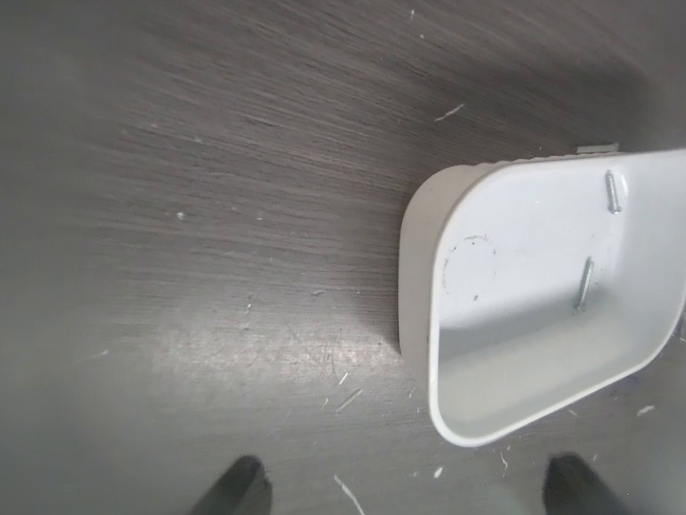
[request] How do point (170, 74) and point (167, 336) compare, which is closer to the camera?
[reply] Point (170, 74)
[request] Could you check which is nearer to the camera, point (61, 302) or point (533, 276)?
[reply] Point (61, 302)
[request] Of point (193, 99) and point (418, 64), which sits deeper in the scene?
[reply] Point (418, 64)
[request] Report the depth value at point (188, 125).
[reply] ~19.9 cm
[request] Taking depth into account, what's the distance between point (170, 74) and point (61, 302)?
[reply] ~10.8 cm
